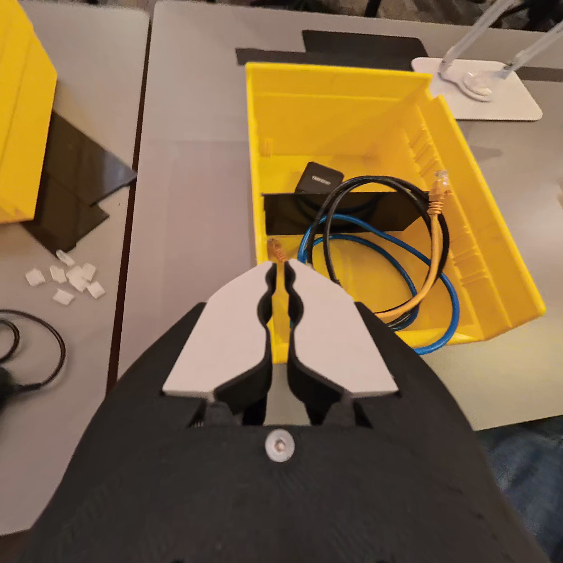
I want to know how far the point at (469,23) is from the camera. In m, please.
Roughly 2.007m.
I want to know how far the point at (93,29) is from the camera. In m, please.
Roughly 0.402m.
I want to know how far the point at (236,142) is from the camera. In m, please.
Roughly 0.343m.
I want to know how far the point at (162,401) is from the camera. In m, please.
Roughly 0.061m.
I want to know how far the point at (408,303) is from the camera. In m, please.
Roughly 0.204m.
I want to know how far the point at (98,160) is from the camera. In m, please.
Roughly 0.318m.
